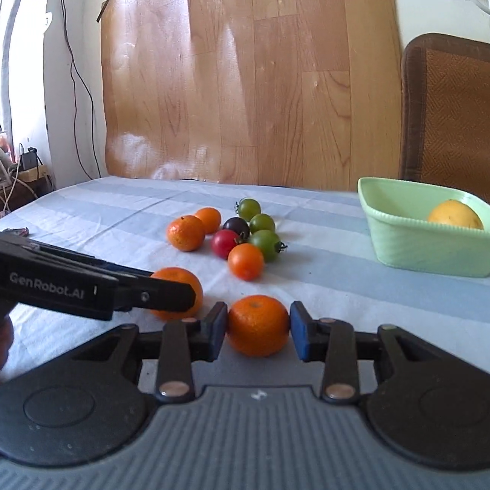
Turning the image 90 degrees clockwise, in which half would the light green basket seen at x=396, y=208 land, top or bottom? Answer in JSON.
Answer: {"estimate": "bottom"}
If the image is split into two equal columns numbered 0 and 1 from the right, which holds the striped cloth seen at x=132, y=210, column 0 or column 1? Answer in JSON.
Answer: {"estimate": "column 1"}
